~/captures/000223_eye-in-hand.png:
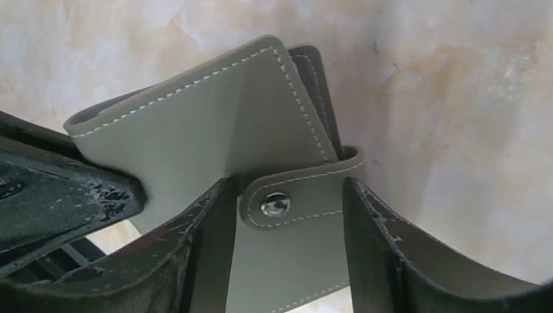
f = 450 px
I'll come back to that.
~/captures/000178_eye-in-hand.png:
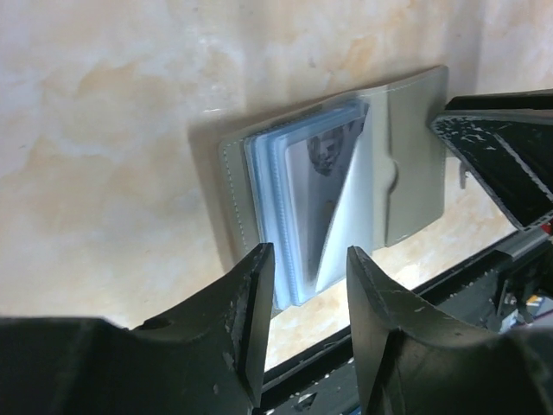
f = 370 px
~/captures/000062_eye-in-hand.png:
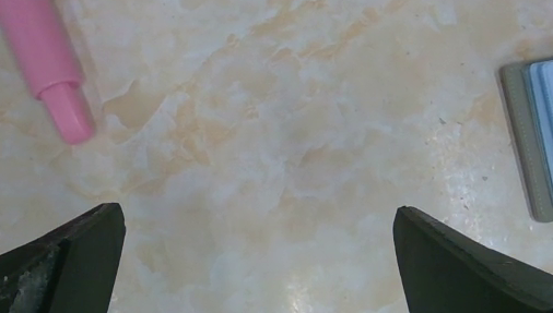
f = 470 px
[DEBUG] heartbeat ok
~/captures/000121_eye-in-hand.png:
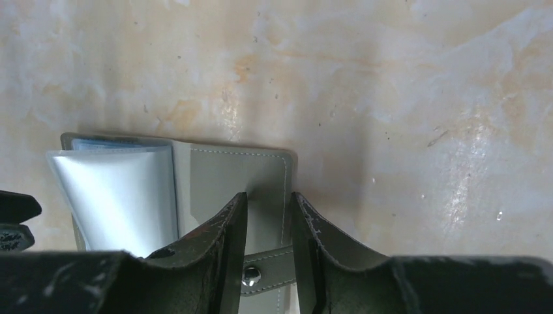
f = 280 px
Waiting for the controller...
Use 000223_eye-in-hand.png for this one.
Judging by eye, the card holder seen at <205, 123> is 137 mm from the camera.
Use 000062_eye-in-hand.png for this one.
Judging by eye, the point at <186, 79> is 313 mm from the camera.
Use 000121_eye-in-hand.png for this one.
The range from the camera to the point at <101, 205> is 163 mm.
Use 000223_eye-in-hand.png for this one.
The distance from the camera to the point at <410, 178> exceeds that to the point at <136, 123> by 35 mm.
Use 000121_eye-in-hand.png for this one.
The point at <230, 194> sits 163 mm from the camera.
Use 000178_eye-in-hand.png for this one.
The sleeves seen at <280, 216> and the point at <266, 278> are 60 mm apart.
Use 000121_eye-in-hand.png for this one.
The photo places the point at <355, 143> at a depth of 135 mm.
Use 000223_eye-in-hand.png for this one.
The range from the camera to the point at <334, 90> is 186 mm.
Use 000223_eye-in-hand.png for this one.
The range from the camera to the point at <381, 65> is 172 mm.
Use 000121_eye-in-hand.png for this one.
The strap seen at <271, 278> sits 155 mm from the camera.
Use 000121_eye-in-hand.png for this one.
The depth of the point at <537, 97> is 108 mm.
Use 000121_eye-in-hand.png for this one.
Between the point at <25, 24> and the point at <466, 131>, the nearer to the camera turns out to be the point at <466, 131>.
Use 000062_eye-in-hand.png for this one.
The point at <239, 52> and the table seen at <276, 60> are 25 mm apart.
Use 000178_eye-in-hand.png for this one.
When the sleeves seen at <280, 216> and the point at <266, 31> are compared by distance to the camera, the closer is the point at <266, 31>.
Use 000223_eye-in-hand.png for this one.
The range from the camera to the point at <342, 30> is 180 mm.
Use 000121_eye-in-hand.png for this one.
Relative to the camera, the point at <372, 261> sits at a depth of 65 mm.
